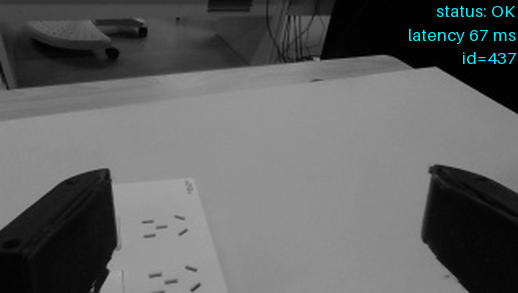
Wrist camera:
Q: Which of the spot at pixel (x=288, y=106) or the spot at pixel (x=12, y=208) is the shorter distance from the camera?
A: spot at pixel (x=12, y=208)
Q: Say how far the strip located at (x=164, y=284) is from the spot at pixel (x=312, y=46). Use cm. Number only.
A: 182.7
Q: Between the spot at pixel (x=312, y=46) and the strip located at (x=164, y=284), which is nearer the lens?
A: strip located at (x=164, y=284)
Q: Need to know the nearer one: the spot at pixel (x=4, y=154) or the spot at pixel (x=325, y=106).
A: spot at pixel (x=4, y=154)
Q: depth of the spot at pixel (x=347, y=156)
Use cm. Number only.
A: 40.5
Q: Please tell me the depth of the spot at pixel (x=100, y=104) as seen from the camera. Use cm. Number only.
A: 41.7
